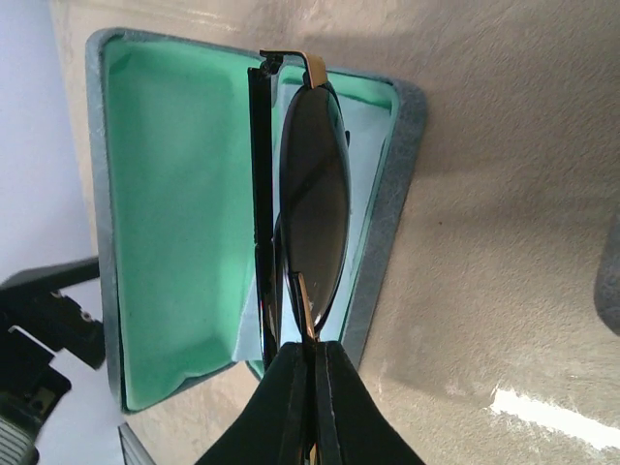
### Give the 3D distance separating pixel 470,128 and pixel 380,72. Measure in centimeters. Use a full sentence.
The segment joining pixel 470,128 and pixel 380,72 has a length of 4.1 centimeters.

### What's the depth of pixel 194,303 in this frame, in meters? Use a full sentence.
Pixel 194,303 lies at roughly 0.183 meters from the camera.

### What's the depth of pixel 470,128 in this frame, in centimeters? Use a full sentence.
The estimated depth of pixel 470,128 from the camera is 11.5 centimeters.

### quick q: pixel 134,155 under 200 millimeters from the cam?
yep

